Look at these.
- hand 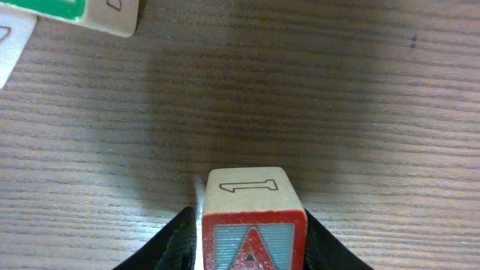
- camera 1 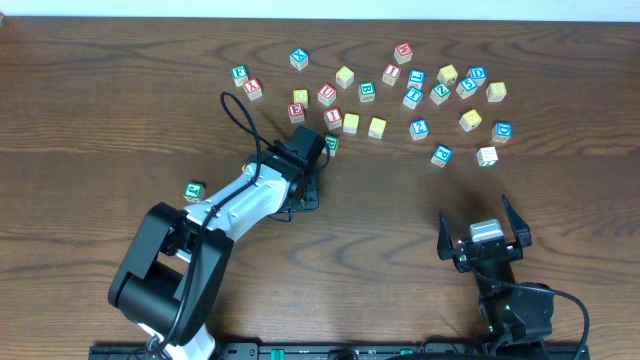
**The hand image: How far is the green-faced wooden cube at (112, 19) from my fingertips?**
3.1 inches

